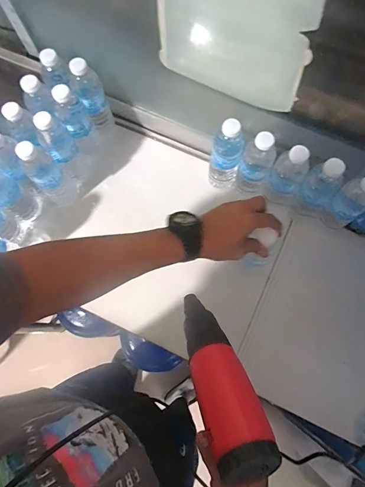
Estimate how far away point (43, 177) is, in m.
0.65
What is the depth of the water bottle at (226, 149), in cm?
68.1
